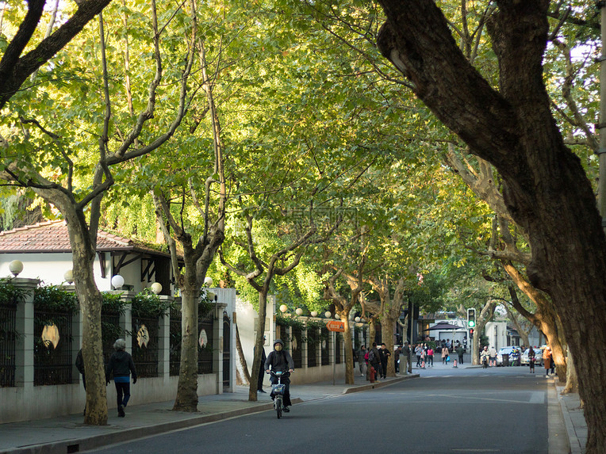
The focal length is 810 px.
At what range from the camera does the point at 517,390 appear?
102 ft

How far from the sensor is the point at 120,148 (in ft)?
48.4

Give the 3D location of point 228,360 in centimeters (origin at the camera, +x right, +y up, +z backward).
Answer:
(-258, -464, -2823)

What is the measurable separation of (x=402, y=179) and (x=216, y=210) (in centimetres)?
681

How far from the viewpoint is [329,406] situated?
22975 millimetres

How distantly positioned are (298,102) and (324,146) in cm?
166

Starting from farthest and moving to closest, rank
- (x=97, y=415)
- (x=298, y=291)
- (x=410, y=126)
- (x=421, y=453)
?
(x=298, y=291), (x=410, y=126), (x=97, y=415), (x=421, y=453)

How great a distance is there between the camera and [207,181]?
61.8ft

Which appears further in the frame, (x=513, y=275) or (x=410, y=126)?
(x=513, y=275)

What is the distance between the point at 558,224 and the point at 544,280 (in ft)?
1.87

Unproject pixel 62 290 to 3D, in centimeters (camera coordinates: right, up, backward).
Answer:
(-529, -139, -1779)

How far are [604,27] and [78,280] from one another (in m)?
10.5

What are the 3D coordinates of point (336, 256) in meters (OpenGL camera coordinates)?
(1.42, -1.24, -34.26)

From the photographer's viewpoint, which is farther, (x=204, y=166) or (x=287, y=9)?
(x=204, y=166)

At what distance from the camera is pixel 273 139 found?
68.9 feet

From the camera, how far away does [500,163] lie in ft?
23.5

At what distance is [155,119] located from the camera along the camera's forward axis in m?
19.7

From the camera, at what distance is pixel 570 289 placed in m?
7.11

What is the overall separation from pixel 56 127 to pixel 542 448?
37.2 feet

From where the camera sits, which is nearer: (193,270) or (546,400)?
(193,270)

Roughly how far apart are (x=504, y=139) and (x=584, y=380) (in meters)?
2.28

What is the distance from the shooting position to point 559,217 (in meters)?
7.05

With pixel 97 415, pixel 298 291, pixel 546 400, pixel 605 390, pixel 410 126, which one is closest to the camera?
pixel 605 390
